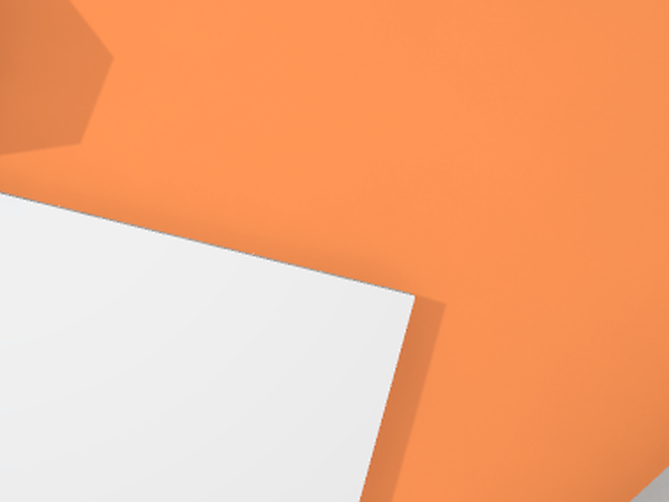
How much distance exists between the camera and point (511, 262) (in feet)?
0.687

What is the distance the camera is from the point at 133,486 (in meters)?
0.194

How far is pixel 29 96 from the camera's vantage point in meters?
0.187

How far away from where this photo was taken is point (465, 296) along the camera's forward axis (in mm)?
208

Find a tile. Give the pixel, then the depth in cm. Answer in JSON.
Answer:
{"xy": [110, 451], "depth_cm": 19.2}

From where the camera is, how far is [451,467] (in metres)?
0.211
